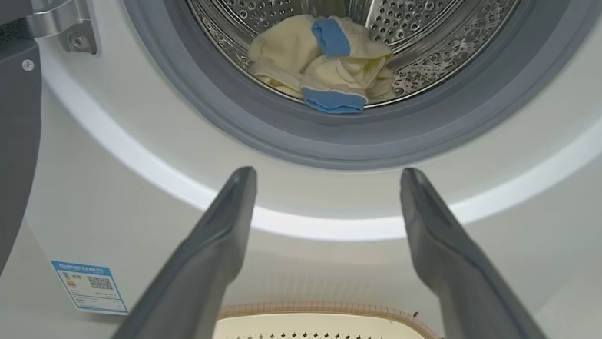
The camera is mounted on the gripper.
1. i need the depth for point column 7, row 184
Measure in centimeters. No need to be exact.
25
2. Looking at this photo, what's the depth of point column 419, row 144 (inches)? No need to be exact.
13
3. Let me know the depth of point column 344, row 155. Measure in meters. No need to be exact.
0.34
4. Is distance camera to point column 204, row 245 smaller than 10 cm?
yes
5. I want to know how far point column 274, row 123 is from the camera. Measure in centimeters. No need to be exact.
33
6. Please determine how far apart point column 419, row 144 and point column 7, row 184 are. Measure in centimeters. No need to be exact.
30
